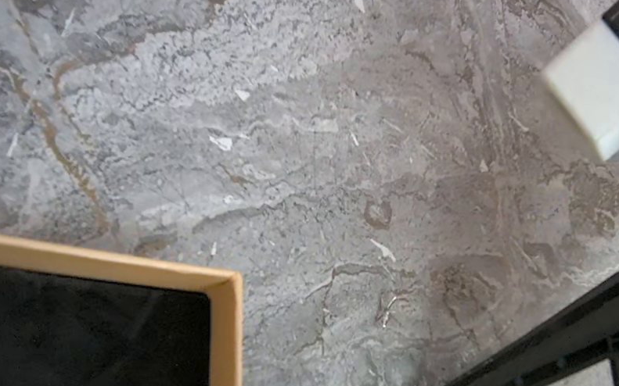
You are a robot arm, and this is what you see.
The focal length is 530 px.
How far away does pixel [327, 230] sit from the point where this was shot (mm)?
It's roughly 183 mm from the lens.

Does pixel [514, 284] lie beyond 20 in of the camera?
No.

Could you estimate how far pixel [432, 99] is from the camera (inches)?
9.3 in.

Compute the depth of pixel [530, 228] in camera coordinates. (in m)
It's roughly 0.248 m from the lens.

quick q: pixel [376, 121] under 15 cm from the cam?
No.

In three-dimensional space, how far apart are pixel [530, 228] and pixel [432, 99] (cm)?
Best guess: 7.7 cm.

